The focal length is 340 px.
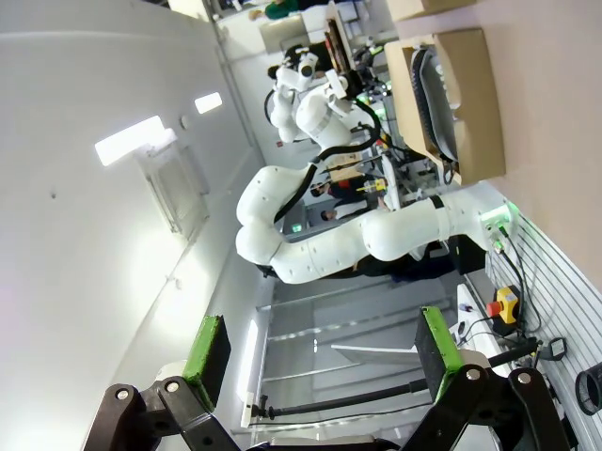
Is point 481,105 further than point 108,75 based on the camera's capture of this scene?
No

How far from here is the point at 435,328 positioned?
122mm

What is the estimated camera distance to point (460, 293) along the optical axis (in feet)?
3.55

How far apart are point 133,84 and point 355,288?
348.9 cm

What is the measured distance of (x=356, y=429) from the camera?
9.033 feet

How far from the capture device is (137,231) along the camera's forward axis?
2317 mm

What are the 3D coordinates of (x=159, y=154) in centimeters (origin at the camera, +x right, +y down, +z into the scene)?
(-125.0, -70.0, 281.8)

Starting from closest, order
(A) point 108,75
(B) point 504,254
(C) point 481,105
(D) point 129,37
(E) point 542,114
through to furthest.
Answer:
1. (E) point 542,114
2. (C) point 481,105
3. (B) point 504,254
4. (A) point 108,75
5. (D) point 129,37

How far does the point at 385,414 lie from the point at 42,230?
308.2cm

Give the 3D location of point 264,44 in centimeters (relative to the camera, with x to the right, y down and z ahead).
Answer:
(-61.3, -325.3, 527.7)

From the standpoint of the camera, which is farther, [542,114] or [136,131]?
[136,131]

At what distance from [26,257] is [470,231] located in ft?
6.21

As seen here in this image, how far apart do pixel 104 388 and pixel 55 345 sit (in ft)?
1.34

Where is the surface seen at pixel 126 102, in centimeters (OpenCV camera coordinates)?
(-144.2, -108.4, 245.3)

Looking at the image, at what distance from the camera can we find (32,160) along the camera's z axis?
1456mm

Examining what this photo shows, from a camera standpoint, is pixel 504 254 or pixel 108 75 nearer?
pixel 504 254

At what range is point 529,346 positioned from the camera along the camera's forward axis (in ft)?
1.79

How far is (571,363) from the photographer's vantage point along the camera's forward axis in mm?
539

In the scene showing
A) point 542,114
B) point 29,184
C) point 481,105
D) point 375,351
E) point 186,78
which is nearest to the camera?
point 542,114

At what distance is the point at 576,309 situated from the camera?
519 millimetres

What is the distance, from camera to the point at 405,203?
7.968 ft

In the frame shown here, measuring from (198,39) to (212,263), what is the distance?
3370 millimetres

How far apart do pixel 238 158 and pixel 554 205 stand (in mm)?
4793
